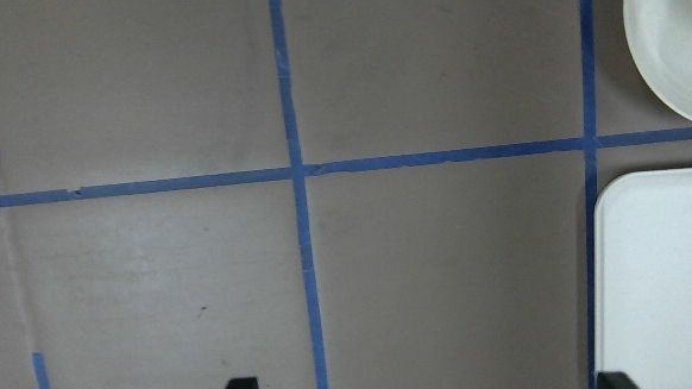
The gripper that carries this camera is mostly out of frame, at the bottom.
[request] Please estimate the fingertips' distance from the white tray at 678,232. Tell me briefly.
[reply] Around 384 millimeters to the white tray at 678,232.
